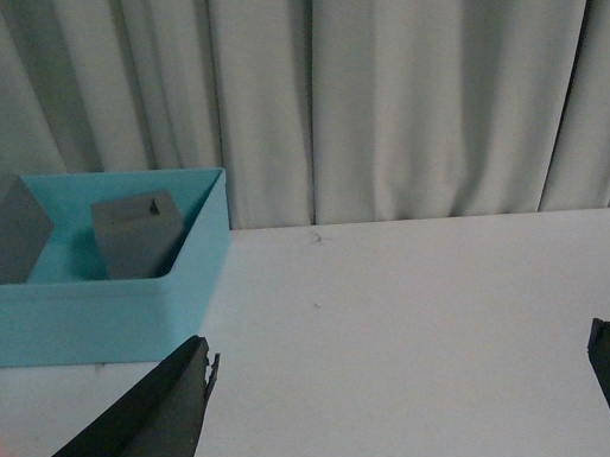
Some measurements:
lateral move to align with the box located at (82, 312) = left by 24 cm
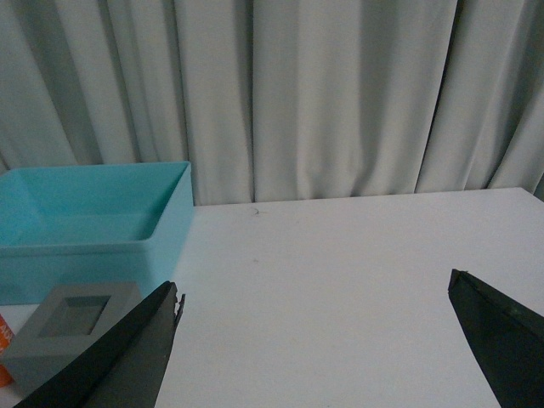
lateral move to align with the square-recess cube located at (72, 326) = left by 21 cm
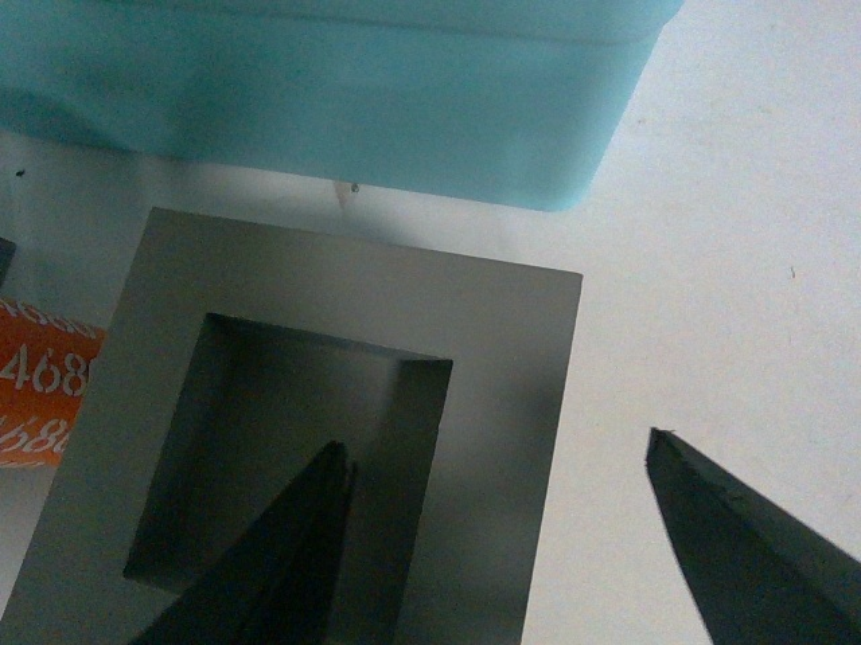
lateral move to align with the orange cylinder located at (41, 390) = left by 11 cm
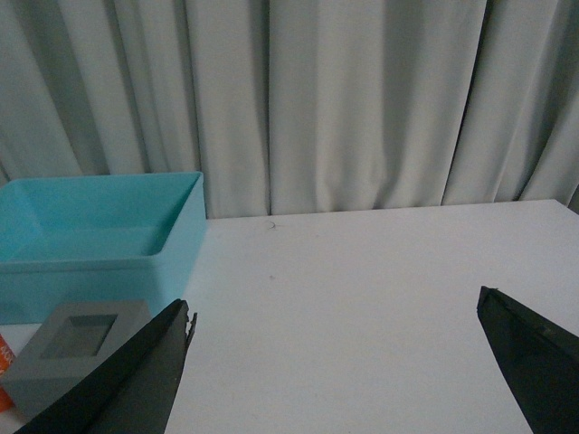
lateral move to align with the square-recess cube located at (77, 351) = left by 21 cm
